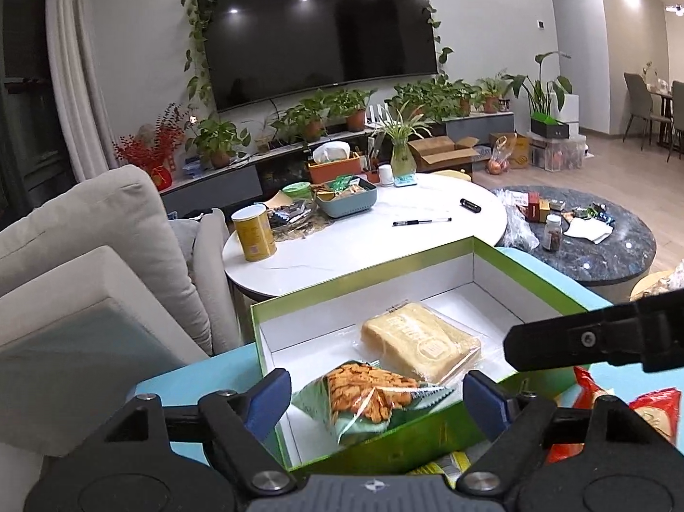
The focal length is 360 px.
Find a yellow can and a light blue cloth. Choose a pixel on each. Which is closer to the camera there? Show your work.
Yellow can: at (253, 235), depth ~ 79.1 cm
Light blue cloth: at (192, 379), depth ~ 37.0 cm
Depths: 37.0 < 79.1
Answer: light blue cloth
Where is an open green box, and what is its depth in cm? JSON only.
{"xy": [370, 271], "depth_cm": 39.2}
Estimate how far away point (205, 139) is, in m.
1.88
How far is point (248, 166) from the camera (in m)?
2.02
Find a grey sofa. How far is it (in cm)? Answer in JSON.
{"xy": [86, 259], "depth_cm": 29.4}
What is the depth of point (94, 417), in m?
0.42
